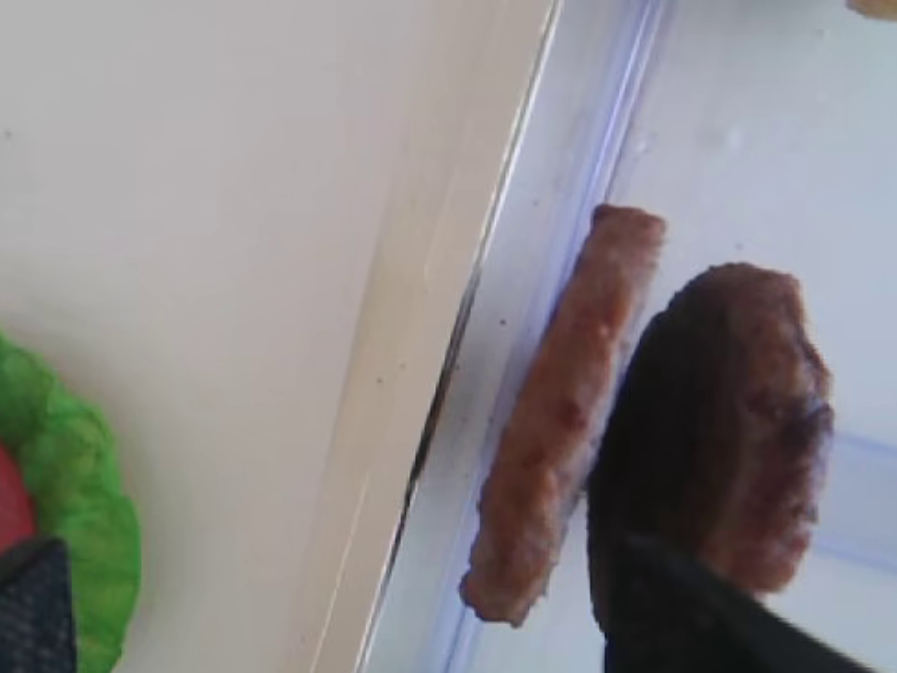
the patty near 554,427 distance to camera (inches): 6.1
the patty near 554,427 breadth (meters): 0.015
